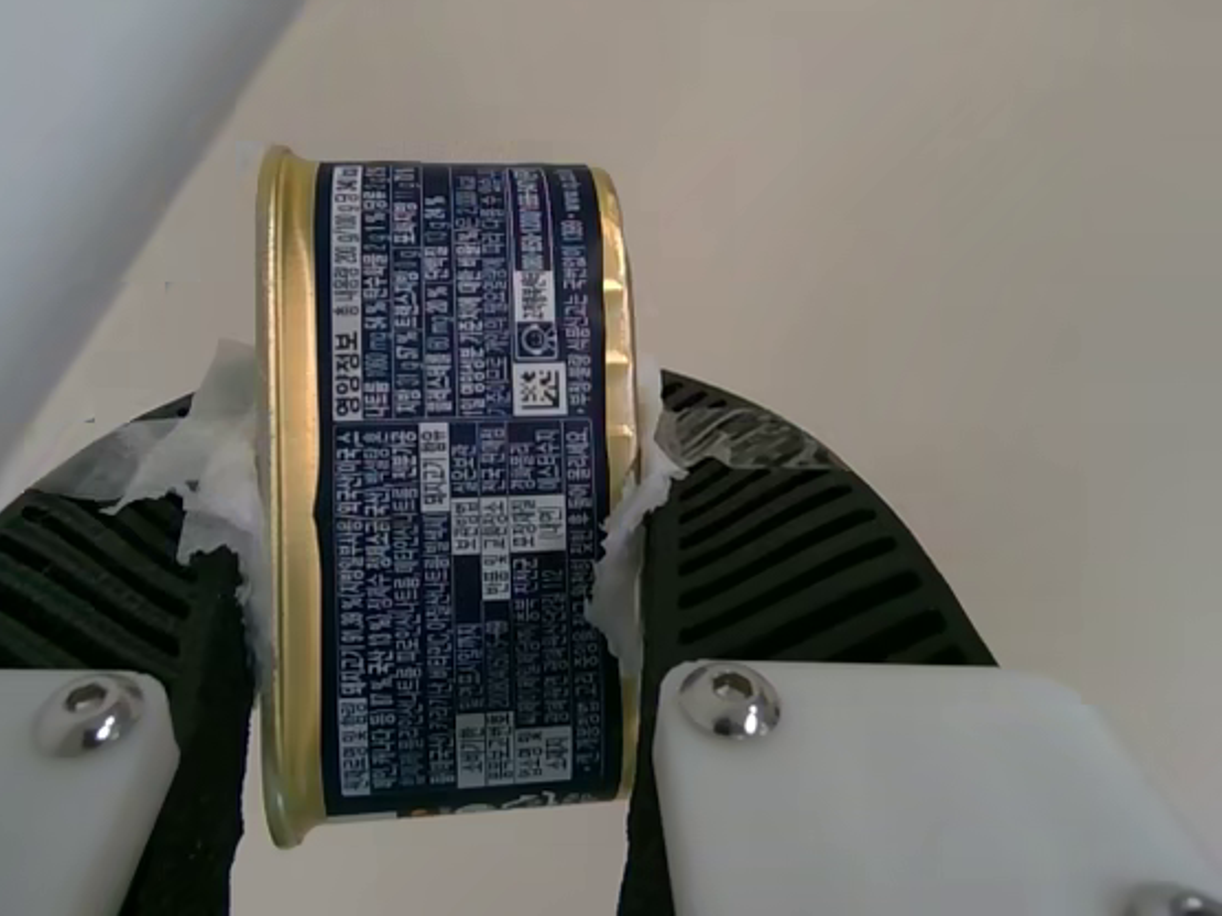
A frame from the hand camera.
Query: To pick up the can, how wide is it across? Report lengths in inches.
Result: 1.6
Query: The can — real length? Report lengths in inches.
Result: 3.0
